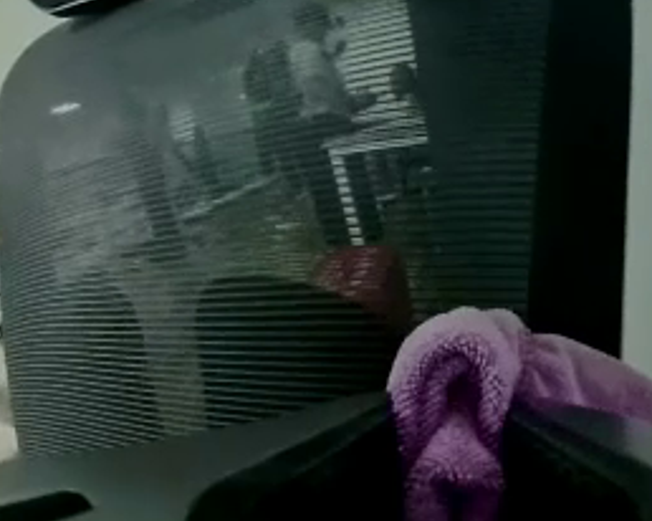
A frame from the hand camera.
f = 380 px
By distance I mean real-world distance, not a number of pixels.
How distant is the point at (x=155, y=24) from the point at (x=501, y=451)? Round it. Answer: The estimated distance from the point at (x=155, y=24) to the point at (x=501, y=451) is 0.34 metres.
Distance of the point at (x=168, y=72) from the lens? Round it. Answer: Seen from the camera, the point at (x=168, y=72) lies at a depth of 0.26 metres.
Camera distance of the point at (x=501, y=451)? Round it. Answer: The z-distance from the camera to the point at (x=501, y=451) is 0.09 metres.
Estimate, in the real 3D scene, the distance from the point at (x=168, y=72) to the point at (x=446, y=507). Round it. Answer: distance from the point at (x=168, y=72) to the point at (x=446, y=507) is roughly 0.30 metres
